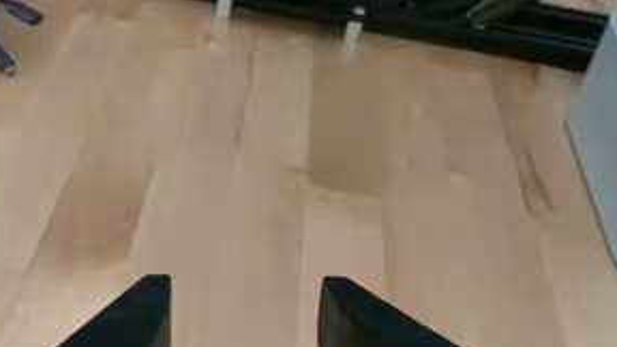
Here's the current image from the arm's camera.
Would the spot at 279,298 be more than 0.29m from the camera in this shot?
yes
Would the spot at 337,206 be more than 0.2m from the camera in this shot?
yes
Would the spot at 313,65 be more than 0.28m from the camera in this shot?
yes
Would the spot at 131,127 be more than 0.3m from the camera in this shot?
yes
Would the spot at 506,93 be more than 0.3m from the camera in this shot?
yes
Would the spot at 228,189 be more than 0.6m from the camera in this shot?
no
